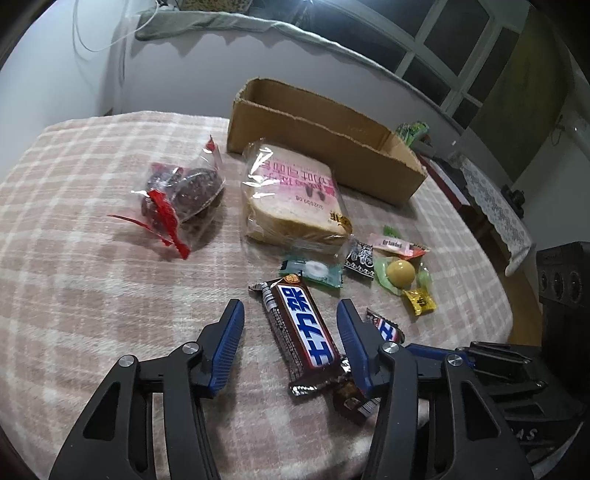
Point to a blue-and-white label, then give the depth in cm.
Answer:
[302,332], 12.2 cm

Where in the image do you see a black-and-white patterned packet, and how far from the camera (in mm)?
(360, 257), 190 mm

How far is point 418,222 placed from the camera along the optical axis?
29.8cm

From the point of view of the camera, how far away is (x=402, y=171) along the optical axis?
243 millimetres

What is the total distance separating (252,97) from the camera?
299 millimetres

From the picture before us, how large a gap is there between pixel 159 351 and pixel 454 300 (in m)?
0.295

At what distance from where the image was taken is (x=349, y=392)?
0.116m

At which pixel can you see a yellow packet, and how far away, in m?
[419,301], 0.182 m

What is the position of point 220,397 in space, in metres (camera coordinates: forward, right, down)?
(0.100, -0.038, 0.082)

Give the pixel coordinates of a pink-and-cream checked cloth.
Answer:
[92,295]

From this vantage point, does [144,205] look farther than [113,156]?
No

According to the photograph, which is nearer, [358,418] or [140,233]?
[358,418]

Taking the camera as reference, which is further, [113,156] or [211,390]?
[113,156]

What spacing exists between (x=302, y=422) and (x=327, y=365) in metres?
0.040

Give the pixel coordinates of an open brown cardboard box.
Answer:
(325,148)

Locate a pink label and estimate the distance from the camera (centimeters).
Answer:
(291, 196), 16.9 centimeters

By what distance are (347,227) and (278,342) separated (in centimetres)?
9.7

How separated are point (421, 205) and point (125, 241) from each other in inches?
15.93

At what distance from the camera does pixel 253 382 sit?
112 mm

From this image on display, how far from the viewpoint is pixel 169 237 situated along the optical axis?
140 mm

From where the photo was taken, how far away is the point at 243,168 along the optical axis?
23.0 centimetres

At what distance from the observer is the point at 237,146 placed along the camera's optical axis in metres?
0.233

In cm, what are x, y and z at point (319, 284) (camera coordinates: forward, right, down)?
(17.1, 2.2, 2.9)
